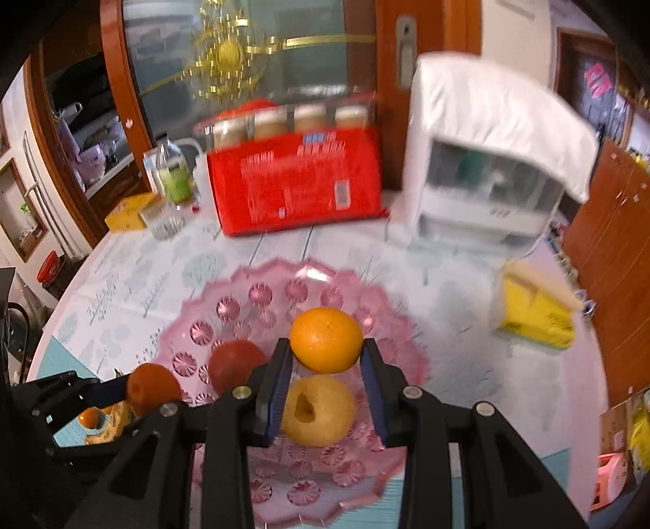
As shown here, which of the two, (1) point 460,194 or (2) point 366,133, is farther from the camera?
(2) point 366,133

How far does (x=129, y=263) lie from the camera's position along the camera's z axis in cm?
41.7

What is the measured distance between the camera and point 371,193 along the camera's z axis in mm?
391

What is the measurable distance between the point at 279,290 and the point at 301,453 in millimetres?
185

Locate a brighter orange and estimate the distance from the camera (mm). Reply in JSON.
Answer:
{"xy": [326, 340], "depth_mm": 105}

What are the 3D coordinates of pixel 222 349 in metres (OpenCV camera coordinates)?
(-0.103, 0.070, 0.227)

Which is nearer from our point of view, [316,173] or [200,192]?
[316,173]

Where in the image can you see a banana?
(114,423)

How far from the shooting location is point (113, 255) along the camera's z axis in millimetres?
442

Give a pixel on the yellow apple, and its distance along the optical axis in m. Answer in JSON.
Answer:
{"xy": [319, 411], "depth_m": 0.183}

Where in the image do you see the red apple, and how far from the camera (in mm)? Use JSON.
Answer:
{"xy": [236, 364], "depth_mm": 215}

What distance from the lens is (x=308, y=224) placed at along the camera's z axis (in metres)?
0.437

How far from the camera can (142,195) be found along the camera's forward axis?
1.715ft

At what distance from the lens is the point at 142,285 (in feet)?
1.222

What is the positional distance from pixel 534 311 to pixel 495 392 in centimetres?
11.3

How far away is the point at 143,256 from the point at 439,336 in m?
0.567

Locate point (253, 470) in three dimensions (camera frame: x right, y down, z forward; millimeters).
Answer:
(-69, 180, 177)

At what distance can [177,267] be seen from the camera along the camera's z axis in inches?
15.46

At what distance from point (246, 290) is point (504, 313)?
0.321m

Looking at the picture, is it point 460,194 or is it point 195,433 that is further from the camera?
point 460,194

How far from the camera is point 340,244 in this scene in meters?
0.399
